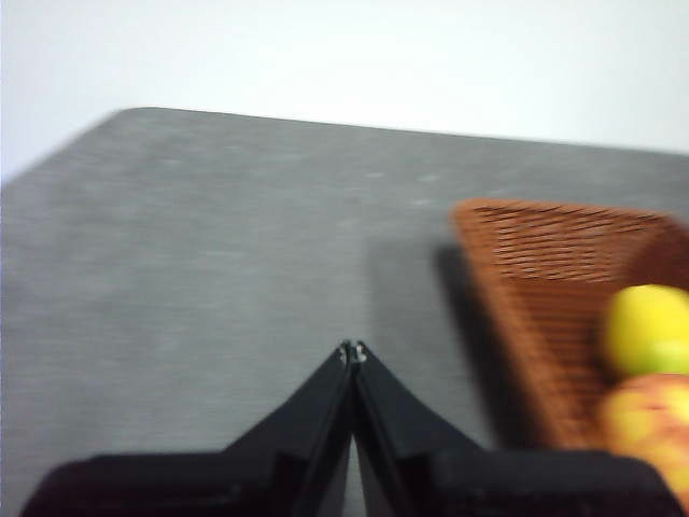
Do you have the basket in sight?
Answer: yes
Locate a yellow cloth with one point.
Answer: no yellow cloth in this image
